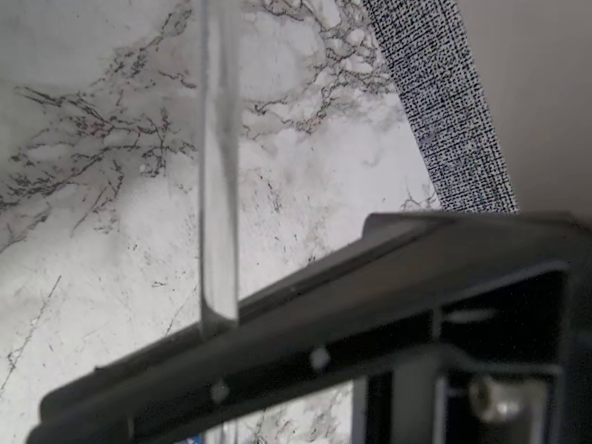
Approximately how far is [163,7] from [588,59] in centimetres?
24.5

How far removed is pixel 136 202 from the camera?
0.24 metres

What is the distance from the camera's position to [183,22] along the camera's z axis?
0.939 feet

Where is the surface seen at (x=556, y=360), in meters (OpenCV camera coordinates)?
(0.030, 0.015, 0.059)

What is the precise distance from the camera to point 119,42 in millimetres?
251

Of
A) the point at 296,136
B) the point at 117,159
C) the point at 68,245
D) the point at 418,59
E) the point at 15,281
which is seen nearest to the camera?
the point at 15,281

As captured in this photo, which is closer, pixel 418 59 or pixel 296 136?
pixel 296 136

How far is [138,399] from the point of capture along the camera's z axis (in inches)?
2.49

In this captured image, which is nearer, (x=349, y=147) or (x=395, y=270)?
(x=395, y=270)

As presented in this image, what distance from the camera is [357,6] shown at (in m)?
0.42

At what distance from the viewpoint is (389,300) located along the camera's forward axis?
6.3 centimetres

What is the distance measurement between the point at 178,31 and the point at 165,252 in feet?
0.40

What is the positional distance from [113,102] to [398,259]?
0.21 metres

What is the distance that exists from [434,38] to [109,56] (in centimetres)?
31.9

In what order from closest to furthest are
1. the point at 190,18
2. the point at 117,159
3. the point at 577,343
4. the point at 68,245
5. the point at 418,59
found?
the point at 577,343, the point at 68,245, the point at 117,159, the point at 190,18, the point at 418,59

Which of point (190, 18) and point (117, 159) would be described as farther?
point (190, 18)

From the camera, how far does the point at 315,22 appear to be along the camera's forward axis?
0.38 m

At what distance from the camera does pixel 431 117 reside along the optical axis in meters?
0.48

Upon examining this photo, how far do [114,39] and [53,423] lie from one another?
227 millimetres

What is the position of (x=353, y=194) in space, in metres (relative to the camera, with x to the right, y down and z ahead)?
(0.039, -0.016, 0.366)

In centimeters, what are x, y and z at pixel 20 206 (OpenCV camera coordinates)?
(-12.0, -0.7, 19.3)

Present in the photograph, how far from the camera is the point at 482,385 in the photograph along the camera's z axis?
63 mm

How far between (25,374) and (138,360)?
0.14m
